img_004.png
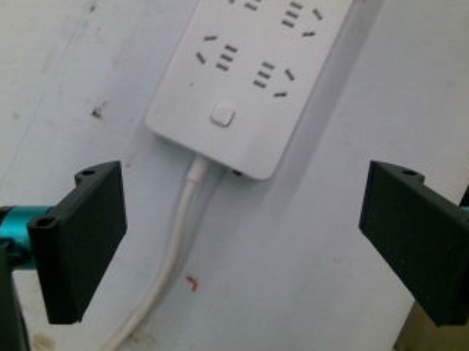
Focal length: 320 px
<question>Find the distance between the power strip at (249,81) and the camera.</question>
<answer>197 mm</answer>
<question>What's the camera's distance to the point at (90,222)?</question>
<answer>80 mm</answer>
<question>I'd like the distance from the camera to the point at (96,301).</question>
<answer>213 mm</answer>
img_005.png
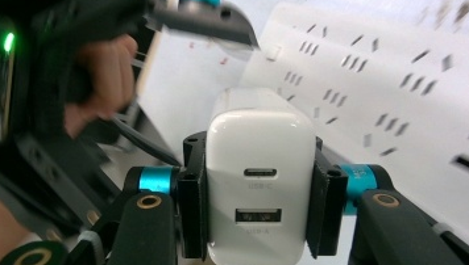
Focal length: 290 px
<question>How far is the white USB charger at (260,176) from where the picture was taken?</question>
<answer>85 mm</answer>
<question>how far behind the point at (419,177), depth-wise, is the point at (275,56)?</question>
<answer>95 mm</answer>
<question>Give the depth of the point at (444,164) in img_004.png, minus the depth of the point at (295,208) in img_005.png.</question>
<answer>143 mm</answer>
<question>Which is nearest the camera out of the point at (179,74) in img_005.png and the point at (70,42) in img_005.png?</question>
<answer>the point at (70,42) in img_005.png</answer>
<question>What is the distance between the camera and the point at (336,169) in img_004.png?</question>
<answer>226 mm</answer>
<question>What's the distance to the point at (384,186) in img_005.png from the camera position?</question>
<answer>86 mm</answer>
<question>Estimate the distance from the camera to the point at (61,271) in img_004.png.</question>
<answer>68 mm</answer>
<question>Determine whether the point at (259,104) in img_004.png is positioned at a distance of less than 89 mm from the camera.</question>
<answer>no</answer>
